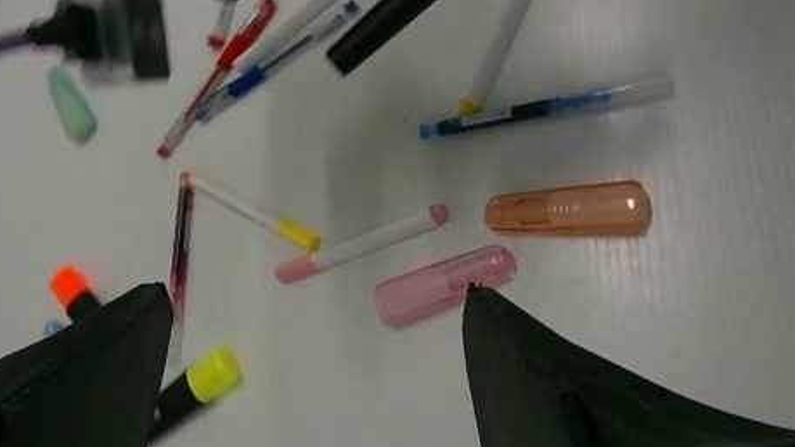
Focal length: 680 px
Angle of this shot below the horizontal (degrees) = 63
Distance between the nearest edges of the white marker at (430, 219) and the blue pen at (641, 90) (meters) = 0.04
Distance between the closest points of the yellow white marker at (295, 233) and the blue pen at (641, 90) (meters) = 0.09
